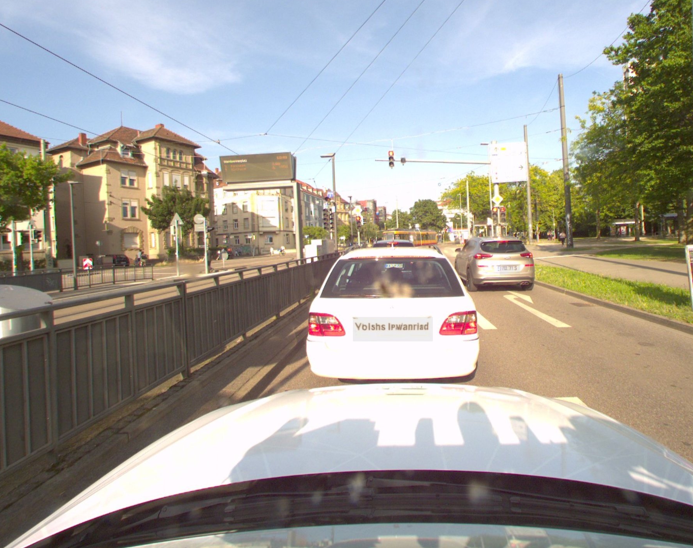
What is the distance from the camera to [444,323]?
3.49 meters

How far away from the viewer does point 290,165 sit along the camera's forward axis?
28.5ft

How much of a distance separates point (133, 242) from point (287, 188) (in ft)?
158

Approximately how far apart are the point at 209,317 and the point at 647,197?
18.0 meters

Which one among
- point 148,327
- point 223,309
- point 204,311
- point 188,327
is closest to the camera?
point 148,327

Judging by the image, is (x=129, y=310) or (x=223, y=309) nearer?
(x=129, y=310)

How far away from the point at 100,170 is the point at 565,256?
1981 inches

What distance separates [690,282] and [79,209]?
58.6 m

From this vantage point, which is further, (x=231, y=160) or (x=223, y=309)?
(x=231, y=160)

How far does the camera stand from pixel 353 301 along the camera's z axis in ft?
11.6

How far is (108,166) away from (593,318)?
5364 cm

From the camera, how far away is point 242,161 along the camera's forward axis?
8.82 m

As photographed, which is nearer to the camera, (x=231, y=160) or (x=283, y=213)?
(x=231, y=160)

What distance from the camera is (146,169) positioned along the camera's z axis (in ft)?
165

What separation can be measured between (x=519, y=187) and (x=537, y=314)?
144 feet

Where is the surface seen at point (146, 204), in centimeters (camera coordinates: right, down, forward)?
(-2184, -776, 4436)

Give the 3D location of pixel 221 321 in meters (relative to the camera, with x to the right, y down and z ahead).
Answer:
(-1.46, 0.54, 4.81)

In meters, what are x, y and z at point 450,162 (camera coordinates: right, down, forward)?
(5.37, -5.61, 18.37)

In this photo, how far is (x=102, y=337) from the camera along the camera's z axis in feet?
10.00

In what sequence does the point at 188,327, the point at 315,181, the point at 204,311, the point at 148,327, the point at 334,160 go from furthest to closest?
the point at 315,181 > the point at 334,160 > the point at 204,311 > the point at 188,327 > the point at 148,327

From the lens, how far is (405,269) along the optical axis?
359 cm

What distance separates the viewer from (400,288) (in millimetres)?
3553

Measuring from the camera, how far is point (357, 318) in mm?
3567
